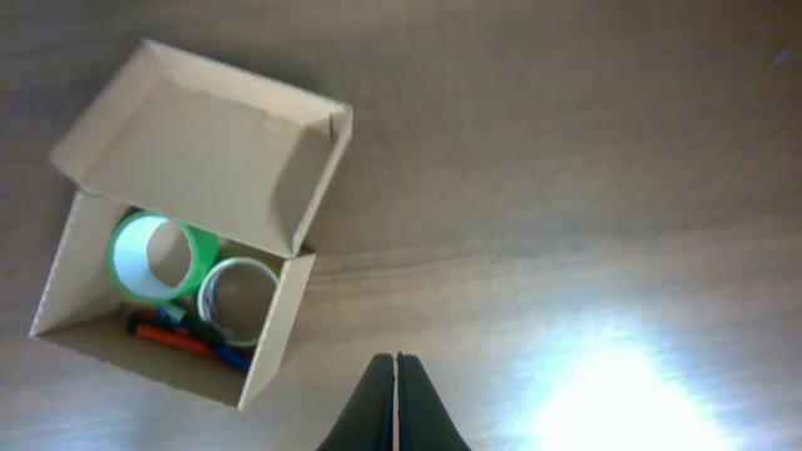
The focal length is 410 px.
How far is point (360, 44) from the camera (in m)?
0.437
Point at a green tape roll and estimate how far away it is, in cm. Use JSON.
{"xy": [134, 277], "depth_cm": 40.7}
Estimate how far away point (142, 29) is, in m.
0.443
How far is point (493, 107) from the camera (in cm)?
43.3
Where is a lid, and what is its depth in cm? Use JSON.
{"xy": [204, 143], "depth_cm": 36.4}
